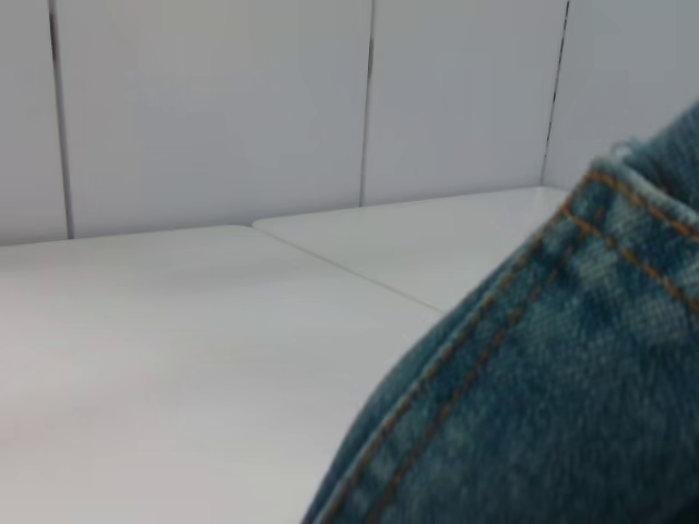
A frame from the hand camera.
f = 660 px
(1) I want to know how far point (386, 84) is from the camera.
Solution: 83.3 cm
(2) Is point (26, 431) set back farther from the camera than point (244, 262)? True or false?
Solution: False
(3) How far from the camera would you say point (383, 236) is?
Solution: 74.7 cm
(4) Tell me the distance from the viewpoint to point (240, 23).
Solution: 69.9 cm
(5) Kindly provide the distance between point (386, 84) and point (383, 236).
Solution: 21.2 cm
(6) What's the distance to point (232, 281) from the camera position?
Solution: 58.1 cm
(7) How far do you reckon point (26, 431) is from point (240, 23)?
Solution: 49.6 cm
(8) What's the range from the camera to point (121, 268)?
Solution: 59.7 cm
